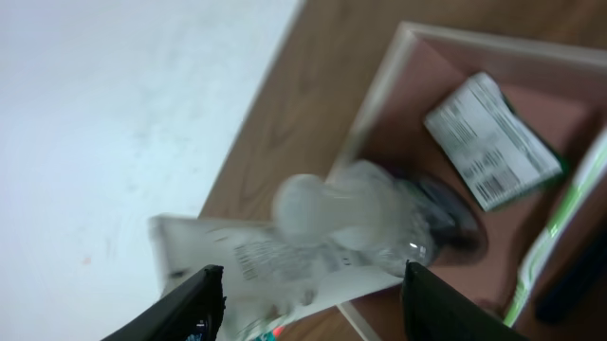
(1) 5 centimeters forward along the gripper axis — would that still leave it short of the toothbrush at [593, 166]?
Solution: Yes.
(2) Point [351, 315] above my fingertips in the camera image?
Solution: No.
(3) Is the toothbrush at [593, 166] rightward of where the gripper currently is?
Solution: Yes.
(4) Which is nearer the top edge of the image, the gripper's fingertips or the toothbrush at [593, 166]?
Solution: The toothbrush at [593, 166].
